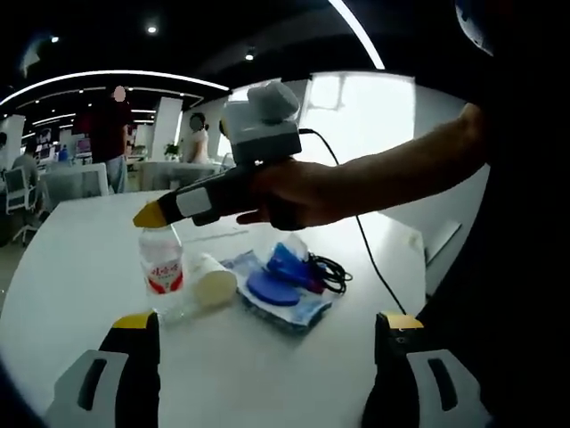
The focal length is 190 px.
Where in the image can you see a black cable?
[331,267]

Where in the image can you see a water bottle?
[161,265]

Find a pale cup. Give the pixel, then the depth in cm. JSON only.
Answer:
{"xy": [214, 283], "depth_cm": 26.3}

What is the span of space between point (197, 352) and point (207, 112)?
5.825 m

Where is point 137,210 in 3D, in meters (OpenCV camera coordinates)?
(-0.509, -0.054, 0.549)

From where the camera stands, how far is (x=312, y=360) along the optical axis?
21.1cm

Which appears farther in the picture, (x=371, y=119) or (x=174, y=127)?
(x=174, y=127)

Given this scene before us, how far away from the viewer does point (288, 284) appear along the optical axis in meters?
0.350

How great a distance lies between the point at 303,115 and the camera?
2805 mm

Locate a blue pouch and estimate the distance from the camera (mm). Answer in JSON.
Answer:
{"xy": [282, 291], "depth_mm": 325}

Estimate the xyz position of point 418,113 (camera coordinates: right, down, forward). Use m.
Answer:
(1.782, -1.422, 1.577)

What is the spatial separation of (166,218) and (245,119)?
11.5 centimetres

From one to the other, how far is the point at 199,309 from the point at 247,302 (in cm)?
8.3

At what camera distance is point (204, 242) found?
1.477 feet

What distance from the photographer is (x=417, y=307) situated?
325mm

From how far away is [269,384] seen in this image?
170 millimetres

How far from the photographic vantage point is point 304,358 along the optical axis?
0.697 feet

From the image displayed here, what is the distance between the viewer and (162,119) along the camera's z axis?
4.059 metres

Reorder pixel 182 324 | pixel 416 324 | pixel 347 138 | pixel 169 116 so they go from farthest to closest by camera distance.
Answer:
pixel 169 116 > pixel 347 138 > pixel 182 324 > pixel 416 324

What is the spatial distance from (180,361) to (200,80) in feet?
16.838

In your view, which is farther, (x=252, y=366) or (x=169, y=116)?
(x=169, y=116)
